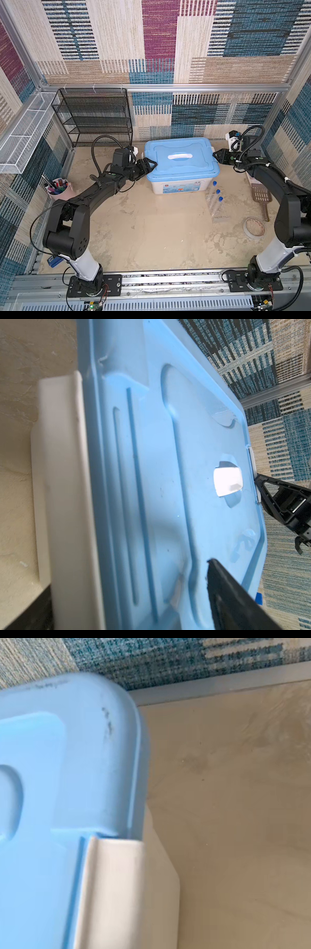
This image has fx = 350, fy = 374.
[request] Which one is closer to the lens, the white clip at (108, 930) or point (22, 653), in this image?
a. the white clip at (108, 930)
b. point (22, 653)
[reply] a
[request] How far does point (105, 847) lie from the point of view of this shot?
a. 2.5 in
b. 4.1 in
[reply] b
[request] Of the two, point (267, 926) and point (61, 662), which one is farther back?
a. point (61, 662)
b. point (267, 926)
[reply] a
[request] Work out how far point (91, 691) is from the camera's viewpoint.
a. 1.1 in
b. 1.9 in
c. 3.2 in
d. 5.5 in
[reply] d
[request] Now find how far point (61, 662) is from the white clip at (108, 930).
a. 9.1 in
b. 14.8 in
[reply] b
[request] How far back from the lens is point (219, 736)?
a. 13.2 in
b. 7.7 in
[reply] a
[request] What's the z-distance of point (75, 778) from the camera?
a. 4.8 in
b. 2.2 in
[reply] a
